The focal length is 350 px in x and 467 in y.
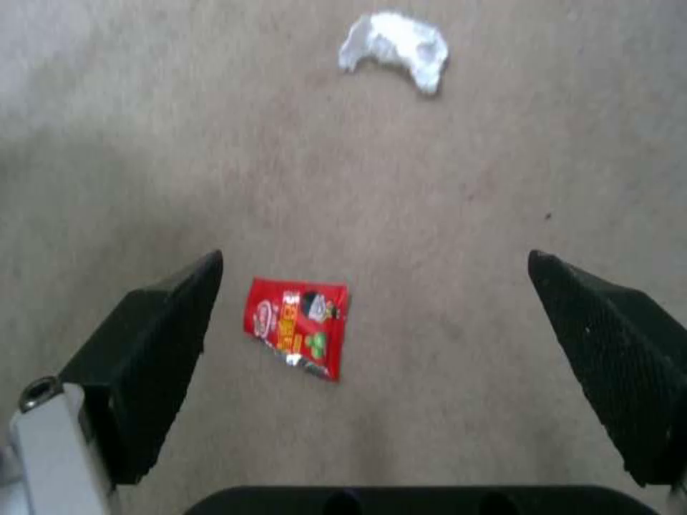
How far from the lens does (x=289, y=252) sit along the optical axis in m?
0.281

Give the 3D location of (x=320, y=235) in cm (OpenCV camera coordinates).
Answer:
(-1.9, -1.4, 28.4)

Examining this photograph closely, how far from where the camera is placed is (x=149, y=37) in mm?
376

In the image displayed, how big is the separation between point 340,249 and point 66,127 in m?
0.292

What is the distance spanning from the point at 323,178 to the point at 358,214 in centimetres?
4.0

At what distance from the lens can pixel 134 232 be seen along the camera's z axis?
0.296 meters

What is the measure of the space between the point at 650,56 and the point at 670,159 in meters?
0.084

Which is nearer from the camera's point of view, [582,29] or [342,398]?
[342,398]

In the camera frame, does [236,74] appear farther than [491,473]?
Yes

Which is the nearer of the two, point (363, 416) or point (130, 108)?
point (363, 416)

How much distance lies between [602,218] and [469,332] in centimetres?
13.1

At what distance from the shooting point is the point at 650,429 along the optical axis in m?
0.074

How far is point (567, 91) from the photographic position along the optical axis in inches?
12.20

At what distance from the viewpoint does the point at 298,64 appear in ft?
1.129

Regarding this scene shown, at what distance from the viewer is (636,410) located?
0.253 ft

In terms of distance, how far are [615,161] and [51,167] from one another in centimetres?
49.8

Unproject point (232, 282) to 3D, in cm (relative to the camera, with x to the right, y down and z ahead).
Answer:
(-8.8, 1.5, 27.6)

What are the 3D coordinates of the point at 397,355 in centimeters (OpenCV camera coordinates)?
(3.8, 5.2, 24.8)

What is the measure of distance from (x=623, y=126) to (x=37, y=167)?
527mm

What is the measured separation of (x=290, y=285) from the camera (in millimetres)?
263

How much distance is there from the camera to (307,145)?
312mm
